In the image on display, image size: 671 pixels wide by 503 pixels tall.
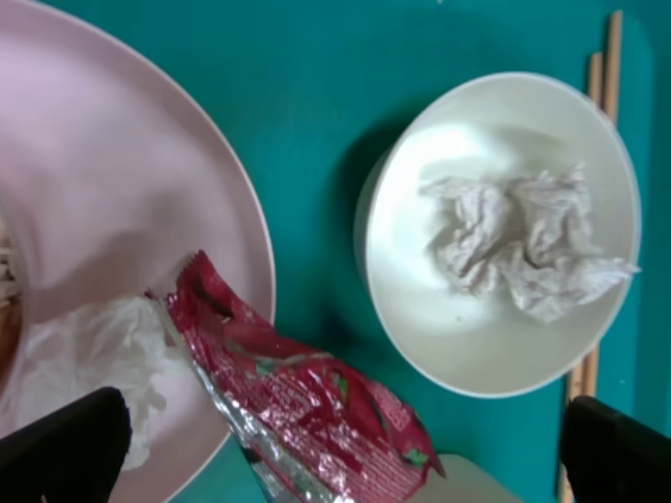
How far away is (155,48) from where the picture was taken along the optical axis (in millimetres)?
166

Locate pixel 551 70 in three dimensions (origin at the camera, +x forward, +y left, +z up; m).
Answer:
(0.214, -0.104, 0.087)

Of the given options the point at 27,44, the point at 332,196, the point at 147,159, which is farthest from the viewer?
the point at 332,196

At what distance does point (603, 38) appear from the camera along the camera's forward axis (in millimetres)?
220

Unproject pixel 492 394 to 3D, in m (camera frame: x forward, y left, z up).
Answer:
(0.169, -0.059, -0.054)

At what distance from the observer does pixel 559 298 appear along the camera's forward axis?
182 mm

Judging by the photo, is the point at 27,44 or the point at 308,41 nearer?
the point at 27,44

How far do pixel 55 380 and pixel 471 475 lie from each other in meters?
0.179

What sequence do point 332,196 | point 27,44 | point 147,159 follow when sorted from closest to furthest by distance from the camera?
point 27,44 → point 147,159 → point 332,196

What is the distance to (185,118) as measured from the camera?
0.156 m

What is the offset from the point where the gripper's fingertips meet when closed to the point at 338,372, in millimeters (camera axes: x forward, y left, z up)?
(59, 0, -7)

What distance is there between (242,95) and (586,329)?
16.8 centimetres

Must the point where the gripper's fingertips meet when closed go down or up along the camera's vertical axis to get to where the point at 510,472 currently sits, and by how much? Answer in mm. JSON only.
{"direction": "down", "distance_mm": 85}

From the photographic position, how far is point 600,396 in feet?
0.826

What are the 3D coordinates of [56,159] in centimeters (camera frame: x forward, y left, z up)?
(15.6, 9.5, 3.1)

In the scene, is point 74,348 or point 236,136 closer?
point 74,348

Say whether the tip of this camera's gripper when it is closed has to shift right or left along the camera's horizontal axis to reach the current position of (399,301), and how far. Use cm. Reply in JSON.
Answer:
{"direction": "right", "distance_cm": 2.6}

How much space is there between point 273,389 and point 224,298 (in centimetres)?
3.2

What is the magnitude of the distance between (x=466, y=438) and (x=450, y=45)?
0.189 meters

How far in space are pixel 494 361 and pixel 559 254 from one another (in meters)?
0.053

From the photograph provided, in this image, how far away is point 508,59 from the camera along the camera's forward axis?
20.7 cm

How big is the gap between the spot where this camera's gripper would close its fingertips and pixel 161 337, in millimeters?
84

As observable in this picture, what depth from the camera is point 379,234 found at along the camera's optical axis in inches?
7.60

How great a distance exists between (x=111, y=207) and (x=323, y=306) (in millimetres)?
91

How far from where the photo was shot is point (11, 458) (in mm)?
65

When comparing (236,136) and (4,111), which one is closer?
(4,111)

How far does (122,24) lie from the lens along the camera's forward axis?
16.1 cm
